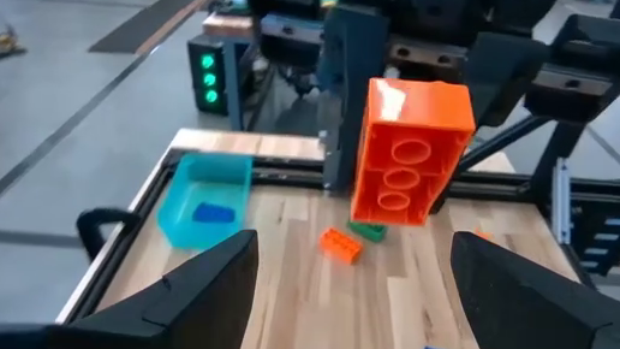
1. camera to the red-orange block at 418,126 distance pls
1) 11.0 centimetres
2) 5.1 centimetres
1) 11.0 centimetres
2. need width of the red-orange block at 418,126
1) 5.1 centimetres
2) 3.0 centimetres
2) 3.0 centimetres
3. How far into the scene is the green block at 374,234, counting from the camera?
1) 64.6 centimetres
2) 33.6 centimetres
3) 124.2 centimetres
1) 64.6 centimetres
